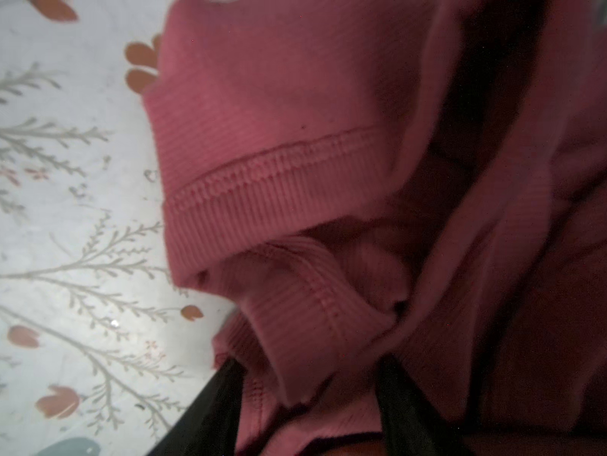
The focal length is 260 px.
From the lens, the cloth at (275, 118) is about 6.0cm away.
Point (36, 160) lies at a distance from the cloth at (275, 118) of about 6.2cm.
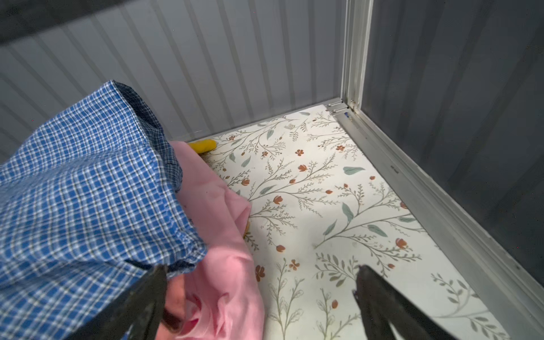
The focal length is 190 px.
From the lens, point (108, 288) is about 10.0cm away.
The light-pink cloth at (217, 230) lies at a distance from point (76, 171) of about 13.0cm.
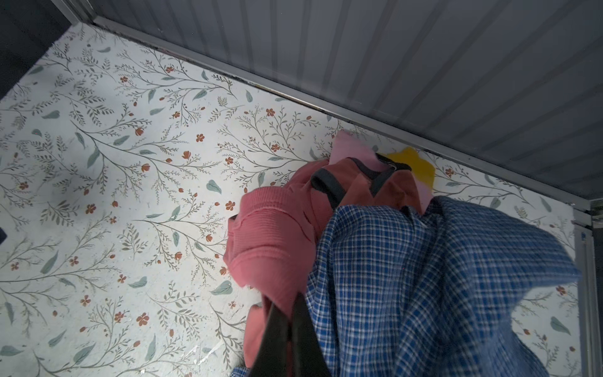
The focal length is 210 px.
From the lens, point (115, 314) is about 31.7cm away.
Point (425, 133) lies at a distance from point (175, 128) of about 51.1cm.
